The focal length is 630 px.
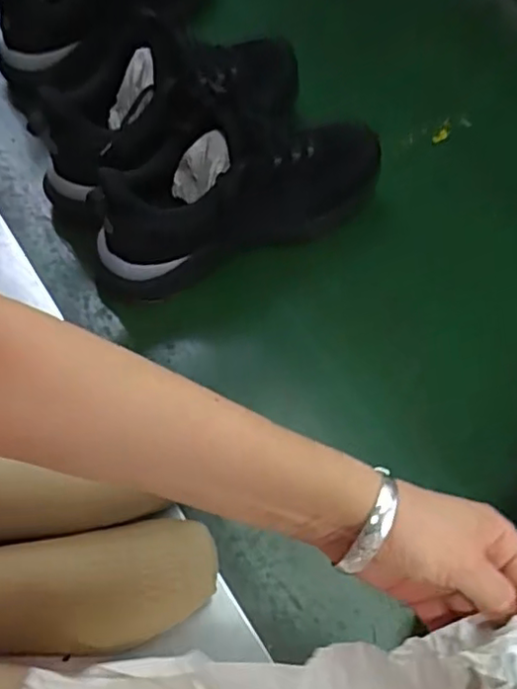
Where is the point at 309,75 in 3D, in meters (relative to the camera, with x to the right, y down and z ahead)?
(0.066, -0.389, 1.067)

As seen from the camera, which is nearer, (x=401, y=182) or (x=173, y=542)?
(x=173, y=542)

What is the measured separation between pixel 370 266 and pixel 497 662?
49.2 cm

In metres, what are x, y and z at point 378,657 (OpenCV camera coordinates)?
(0.068, 0.178, 0.346)

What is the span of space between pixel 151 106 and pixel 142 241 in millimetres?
138

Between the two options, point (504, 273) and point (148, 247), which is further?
point (504, 273)

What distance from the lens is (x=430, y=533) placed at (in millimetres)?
319

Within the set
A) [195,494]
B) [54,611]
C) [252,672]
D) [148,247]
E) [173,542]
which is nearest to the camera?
[195,494]

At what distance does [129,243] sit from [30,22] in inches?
13.72

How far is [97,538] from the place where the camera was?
47.1cm

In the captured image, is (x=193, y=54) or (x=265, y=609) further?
(x=193, y=54)

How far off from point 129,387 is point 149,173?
0.429 m

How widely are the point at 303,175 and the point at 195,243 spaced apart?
0.429ft

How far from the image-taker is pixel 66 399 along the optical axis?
0.275 metres

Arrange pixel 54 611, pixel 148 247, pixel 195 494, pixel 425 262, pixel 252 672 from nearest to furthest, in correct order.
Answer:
pixel 195 494
pixel 252 672
pixel 54 611
pixel 148 247
pixel 425 262

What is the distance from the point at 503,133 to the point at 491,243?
0.559 feet

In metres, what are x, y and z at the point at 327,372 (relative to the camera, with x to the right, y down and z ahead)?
(0.068, 0.033, 0.683)

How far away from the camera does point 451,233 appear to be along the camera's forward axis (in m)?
0.761

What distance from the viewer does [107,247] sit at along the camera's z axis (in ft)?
2.122

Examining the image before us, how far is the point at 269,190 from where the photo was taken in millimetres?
658

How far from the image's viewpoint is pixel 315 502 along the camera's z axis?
0.312 meters

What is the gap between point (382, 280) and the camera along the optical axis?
0.716 meters

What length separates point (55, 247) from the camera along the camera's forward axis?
704mm
